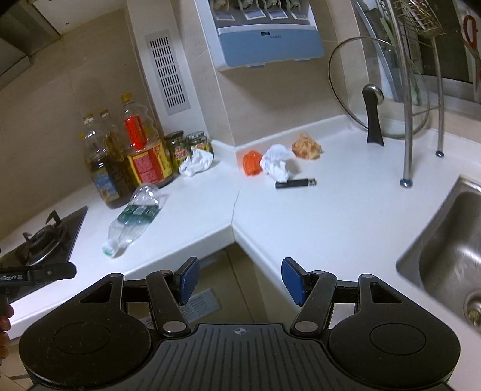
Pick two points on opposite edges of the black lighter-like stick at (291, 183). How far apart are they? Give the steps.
Real span ≈ 8.6 cm
Edge pixels: (275, 185), (316, 181)
Span in pixels = √((316 − 275)² + (185 − 181)²) = 41 px
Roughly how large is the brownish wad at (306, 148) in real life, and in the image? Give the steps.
Real span ≈ 7.7 cm
Edge pixels: (295, 140), (319, 158)
Span in pixels = √((319 − 295)² + (158 − 140)²) = 30 px
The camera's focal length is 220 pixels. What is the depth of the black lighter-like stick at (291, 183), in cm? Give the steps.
Depth = focal length × real span ÷ span in pixels = 220 × 8.6 ÷ 41 = 46.1 cm
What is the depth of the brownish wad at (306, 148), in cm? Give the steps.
Depth = focal length × real span ÷ span in pixels = 220 × 7.7 ÷ 30 = 56.5 cm
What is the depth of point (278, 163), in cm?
45.9
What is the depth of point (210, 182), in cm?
56.9
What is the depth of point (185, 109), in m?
0.695
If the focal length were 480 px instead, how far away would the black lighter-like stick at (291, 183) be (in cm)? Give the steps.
Depth = focal length × real span ÷ span in pixels = 480 × 8.6 ÷ 41 = 100.7 cm
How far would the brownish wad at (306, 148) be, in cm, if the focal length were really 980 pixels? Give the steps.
Depth = focal length × real span ÷ span in pixels = 980 × 7.7 ÷ 30 = 251.5 cm
